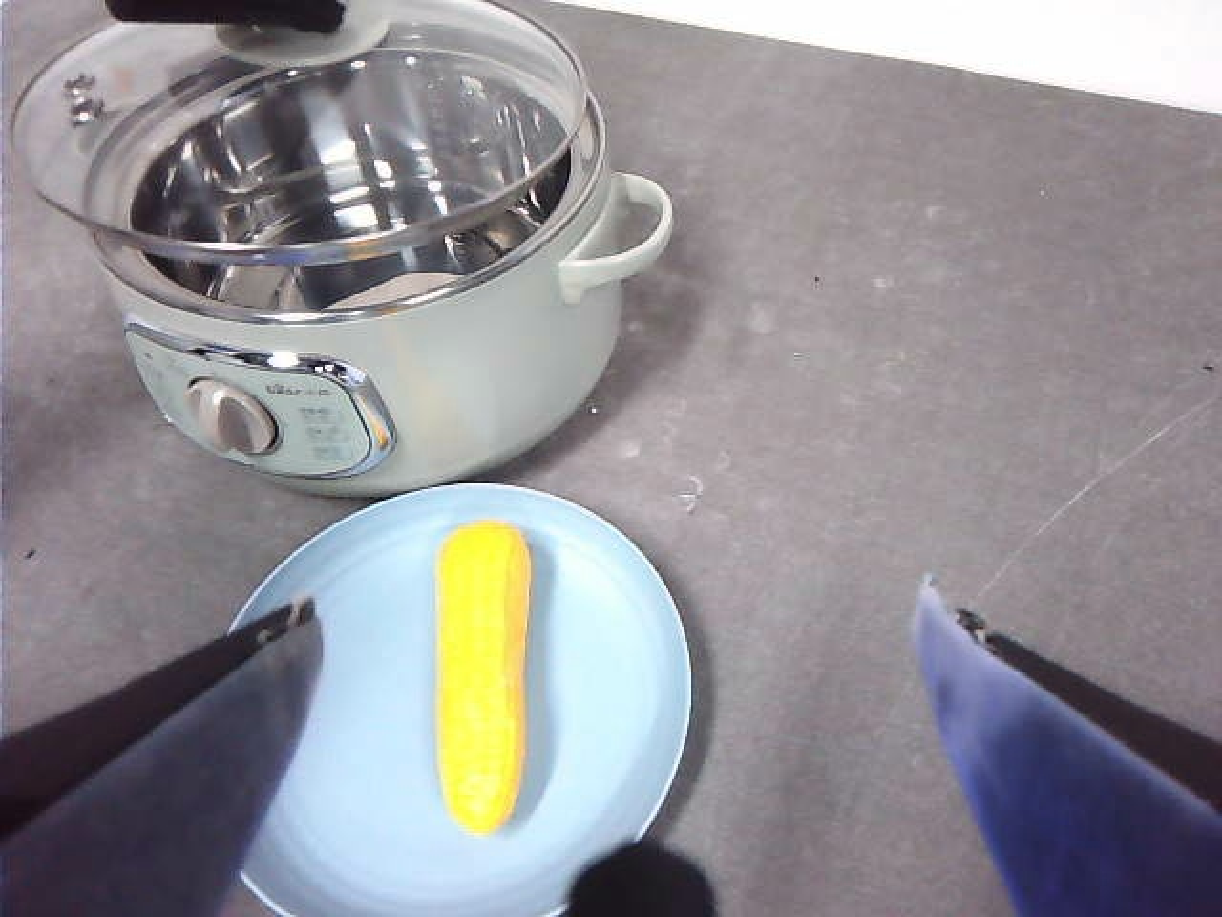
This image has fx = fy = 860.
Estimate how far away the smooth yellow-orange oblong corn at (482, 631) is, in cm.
35.4
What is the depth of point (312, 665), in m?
0.122
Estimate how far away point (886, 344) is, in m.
0.500
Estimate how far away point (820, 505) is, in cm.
43.3
